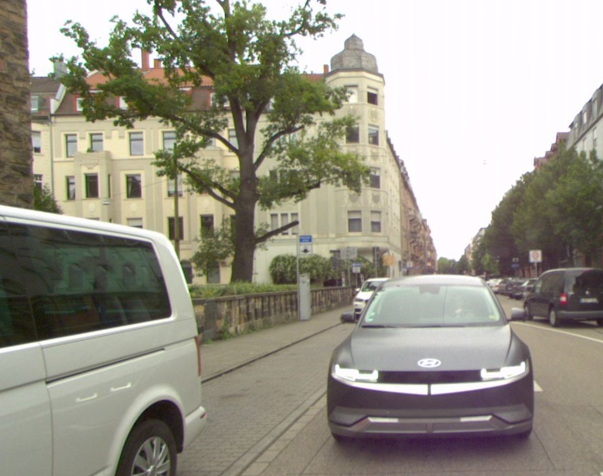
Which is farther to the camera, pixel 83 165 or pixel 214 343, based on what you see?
pixel 83 165

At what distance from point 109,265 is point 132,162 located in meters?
47.4

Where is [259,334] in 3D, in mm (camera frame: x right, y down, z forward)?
(-990, 2872, 16116)

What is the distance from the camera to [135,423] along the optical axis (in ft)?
11.5

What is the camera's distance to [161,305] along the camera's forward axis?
163 inches

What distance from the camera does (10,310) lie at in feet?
9.57

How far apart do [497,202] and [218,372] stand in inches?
2216

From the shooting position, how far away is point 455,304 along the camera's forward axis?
5929 mm

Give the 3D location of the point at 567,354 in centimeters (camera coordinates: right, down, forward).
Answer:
(565, 246, 987)

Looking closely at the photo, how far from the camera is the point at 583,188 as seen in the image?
31.9 meters

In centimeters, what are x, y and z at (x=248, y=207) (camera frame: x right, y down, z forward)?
(-225, -152, 2913)

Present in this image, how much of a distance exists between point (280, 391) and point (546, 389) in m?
4.02

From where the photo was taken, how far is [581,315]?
42.2ft

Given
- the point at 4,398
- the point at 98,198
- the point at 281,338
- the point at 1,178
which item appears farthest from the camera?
the point at 98,198

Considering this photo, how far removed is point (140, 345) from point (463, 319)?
3705 mm

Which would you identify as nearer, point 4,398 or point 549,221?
point 4,398

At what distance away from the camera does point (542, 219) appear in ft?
130

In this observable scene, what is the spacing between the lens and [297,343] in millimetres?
13792

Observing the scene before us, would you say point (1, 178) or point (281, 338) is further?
point (281, 338)

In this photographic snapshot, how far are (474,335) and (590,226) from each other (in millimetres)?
32011

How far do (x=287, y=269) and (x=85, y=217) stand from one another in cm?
1711

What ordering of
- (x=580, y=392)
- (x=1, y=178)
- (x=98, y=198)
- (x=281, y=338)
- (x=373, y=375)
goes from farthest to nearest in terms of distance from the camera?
(x=98, y=198), (x=281, y=338), (x=1, y=178), (x=580, y=392), (x=373, y=375)

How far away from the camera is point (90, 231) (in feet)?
165
